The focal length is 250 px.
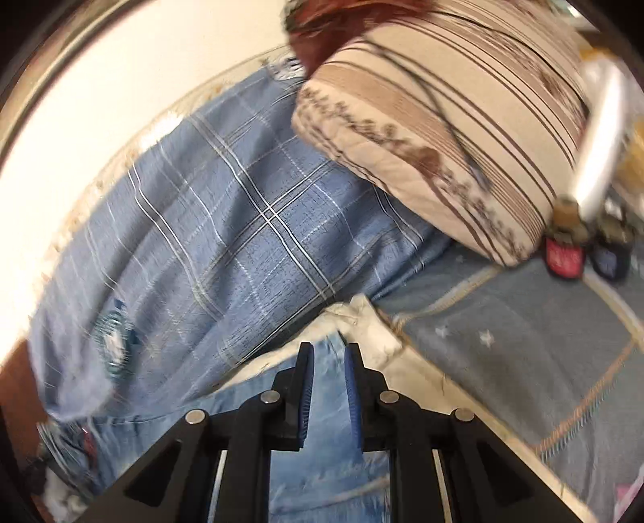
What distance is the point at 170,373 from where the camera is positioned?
35.8 cm

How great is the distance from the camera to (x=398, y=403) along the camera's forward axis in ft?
0.231

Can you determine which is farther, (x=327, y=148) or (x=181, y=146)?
(x=181, y=146)

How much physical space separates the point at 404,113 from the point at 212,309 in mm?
356

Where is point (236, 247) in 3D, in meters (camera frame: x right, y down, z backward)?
(-0.132, -0.054, -0.344)

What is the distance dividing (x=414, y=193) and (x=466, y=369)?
0.175m

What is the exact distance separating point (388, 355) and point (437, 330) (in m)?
0.060

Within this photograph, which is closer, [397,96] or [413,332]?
[397,96]

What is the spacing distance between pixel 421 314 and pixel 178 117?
2.462 ft

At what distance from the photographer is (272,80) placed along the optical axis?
1.083 feet

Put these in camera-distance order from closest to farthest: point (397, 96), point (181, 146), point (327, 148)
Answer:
point (397, 96)
point (327, 148)
point (181, 146)

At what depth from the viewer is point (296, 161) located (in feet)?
1.129

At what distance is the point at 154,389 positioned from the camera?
0.356m

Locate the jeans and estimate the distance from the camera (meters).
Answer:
(322, 443), 0.191 meters

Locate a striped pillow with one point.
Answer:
(442, 121)

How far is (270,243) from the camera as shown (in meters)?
0.342

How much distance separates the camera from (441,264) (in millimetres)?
350

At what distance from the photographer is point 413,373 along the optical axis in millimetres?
214

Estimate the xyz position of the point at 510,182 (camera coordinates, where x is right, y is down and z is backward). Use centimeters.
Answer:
(17.5, -9.7, -17.3)
